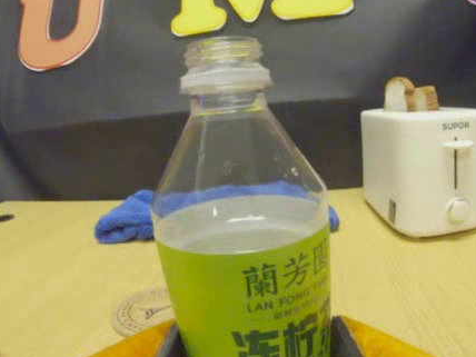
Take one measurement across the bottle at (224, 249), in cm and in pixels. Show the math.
Actual size ≈ 5.8 cm
Endpoints: (161, 264), (331, 226)
Apparent size = √((331 − 161)² + (264 − 226)²) = 174 px
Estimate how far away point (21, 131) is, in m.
0.792
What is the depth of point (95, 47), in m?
0.711
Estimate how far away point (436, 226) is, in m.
0.375
